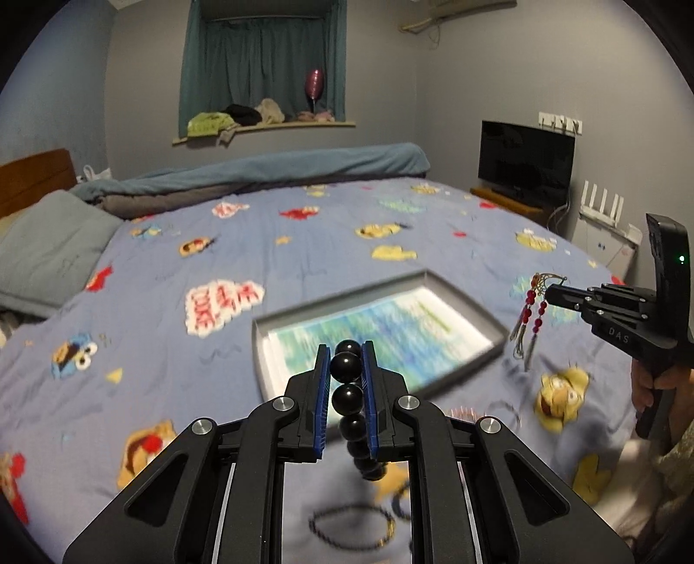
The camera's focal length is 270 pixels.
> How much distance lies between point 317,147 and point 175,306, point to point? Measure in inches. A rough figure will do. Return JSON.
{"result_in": 86}
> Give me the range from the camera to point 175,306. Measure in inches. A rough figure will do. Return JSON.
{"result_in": 16}
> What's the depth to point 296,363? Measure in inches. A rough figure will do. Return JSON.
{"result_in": 13}
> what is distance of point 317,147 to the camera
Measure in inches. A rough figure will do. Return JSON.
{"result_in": 85}
